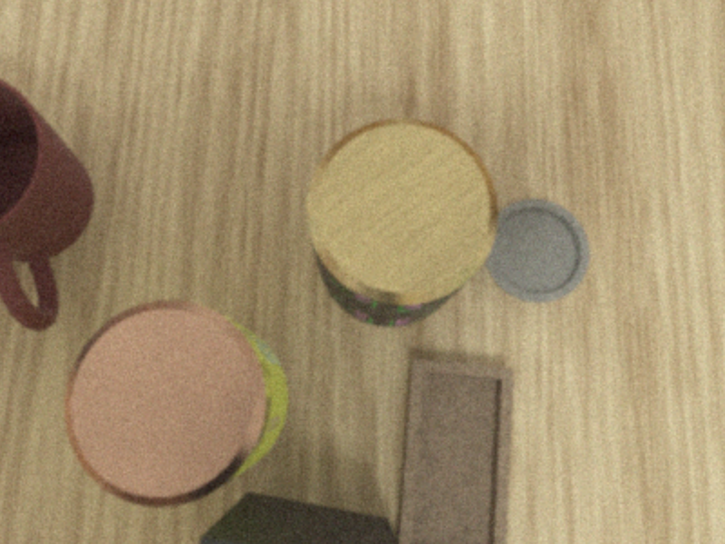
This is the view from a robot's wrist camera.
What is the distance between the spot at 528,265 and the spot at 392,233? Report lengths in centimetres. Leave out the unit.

13.2

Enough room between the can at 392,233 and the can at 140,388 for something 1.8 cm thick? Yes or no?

yes

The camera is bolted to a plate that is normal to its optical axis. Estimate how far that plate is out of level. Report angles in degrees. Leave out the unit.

9

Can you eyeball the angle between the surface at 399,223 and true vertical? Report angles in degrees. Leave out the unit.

90

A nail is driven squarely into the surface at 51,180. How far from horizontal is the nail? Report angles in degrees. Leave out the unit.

3

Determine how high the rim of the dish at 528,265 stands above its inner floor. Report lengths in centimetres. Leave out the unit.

0.6

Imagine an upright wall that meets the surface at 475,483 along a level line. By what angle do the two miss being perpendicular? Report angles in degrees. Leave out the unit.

0

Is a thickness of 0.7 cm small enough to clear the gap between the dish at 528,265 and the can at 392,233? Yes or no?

yes

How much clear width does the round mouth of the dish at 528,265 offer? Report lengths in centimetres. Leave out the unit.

4.5

